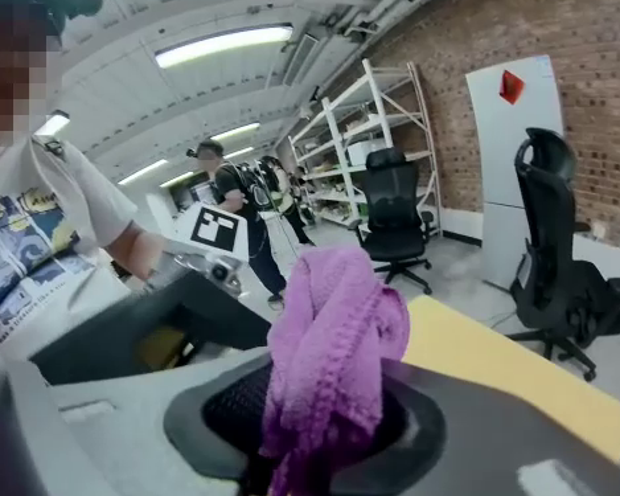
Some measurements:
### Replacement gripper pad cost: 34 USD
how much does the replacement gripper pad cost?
34 USD

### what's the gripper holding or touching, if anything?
It appears to be holding a purple cloth.

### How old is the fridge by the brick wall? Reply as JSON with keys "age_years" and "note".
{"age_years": null, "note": "can't tell the fridge's age from a photo"}

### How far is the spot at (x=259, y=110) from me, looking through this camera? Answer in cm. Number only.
376

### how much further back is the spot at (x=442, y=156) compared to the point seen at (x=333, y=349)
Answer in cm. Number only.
164

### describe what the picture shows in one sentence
A wide-angle wrist-camera view of a workshop-like room with a purple cloth up close, people in the background, black office chairs, white shelving, a white fridge and a brick wall.

